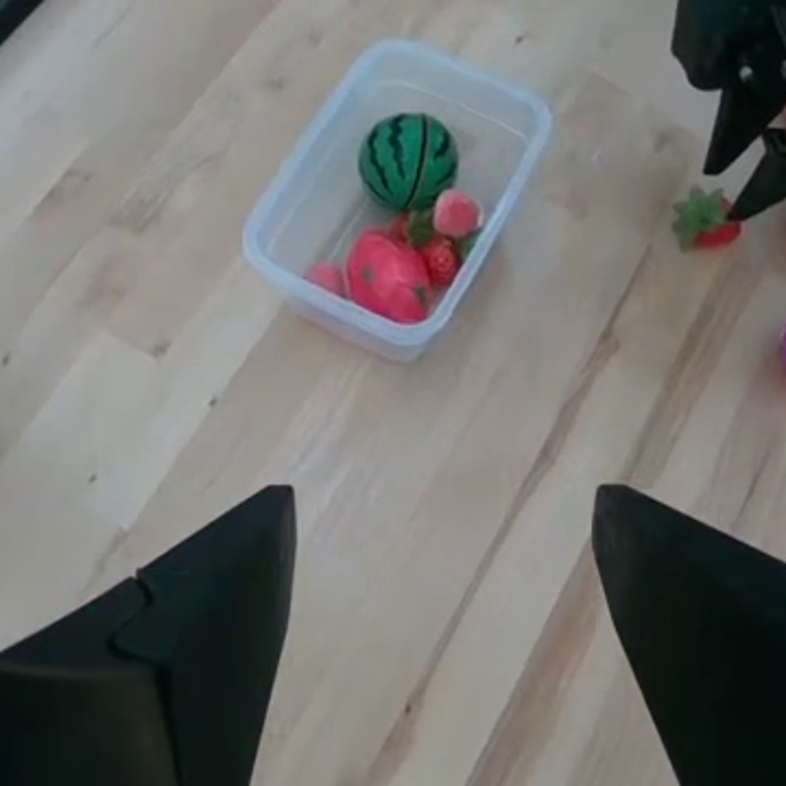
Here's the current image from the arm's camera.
**Would a hand coming straight in from the right edge of the frame pass the small red toy strawberry at pixel [704, 230]'s horizontal position before reaching the green striped ball's?**
yes

**If you sort the green striped ball and the small red toy strawberry at pixel [704, 230] by negative x ascending, which is at index 0, the green striped ball or the small red toy strawberry at pixel [704, 230]?**
the small red toy strawberry

